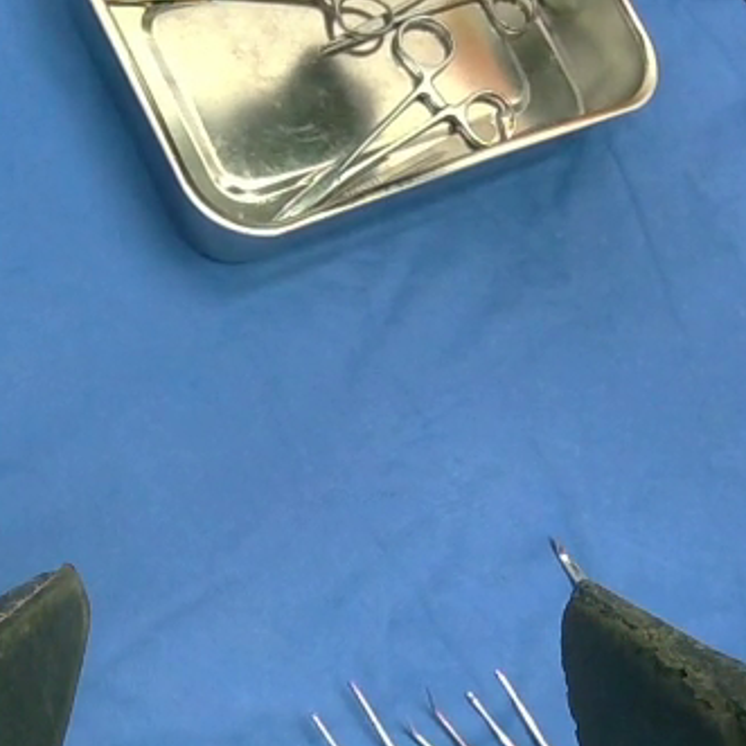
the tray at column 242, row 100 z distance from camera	15 inches
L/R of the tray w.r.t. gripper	left
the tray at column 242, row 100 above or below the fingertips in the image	above
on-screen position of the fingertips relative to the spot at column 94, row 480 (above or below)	below
